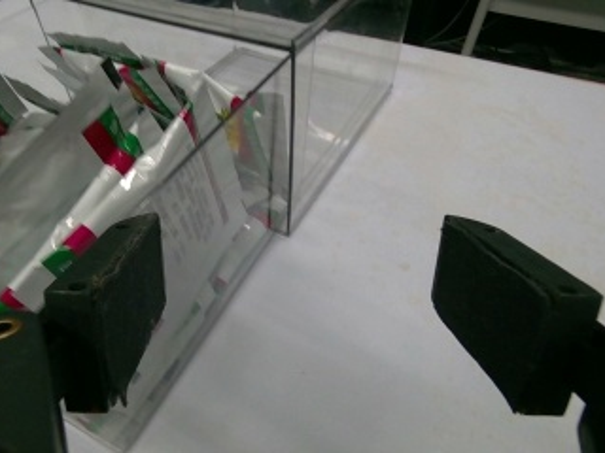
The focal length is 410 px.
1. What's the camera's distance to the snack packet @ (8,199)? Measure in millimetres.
128
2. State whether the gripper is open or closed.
Open
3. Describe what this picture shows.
Two dark gripper fingers are held apart over a white surface, beside a clear plastic bin holding silvery packets with red and green markings.
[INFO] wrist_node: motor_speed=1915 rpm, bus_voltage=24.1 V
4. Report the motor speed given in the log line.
1915 rpm
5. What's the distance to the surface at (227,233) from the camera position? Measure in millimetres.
169
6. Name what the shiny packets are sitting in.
A clear plastic bin
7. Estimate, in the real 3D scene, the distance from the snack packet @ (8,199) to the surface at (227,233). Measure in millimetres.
79
